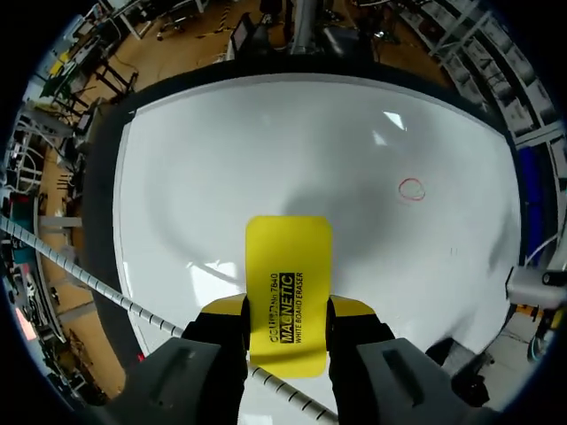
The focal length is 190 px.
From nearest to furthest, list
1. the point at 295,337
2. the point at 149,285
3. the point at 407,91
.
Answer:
1. the point at 295,337
2. the point at 149,285
3. the point at 407,91

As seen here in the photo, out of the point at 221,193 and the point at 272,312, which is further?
the point at 221,193

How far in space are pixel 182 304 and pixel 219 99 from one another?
0.787ft

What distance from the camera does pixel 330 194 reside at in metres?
0.18

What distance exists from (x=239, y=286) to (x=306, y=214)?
9.7 cm

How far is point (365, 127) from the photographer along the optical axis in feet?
0.60

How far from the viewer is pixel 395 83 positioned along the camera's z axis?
189mm

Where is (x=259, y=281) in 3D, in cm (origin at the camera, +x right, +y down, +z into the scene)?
(-1.5, 3.3, 9.1)

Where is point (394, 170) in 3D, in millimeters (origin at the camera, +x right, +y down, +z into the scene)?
(119, -52, 181)

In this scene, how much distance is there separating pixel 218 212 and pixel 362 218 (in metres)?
0.14

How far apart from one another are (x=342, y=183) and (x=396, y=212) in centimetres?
6.9

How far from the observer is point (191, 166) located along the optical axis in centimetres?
17.5

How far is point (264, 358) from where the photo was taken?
0.09 meters

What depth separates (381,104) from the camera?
7.28 inches

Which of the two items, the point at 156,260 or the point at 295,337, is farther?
the point at 156,260

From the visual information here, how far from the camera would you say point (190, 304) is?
169mm

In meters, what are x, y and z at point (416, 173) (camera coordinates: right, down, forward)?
(0.154, -0.052, 0.182)

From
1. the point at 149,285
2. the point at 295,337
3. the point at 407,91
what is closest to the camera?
the point at 295,337

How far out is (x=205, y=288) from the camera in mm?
170

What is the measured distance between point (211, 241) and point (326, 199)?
4.72 inches

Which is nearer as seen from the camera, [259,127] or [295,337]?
[295,337]

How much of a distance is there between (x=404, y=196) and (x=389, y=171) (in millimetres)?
33

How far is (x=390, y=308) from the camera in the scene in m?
0.17
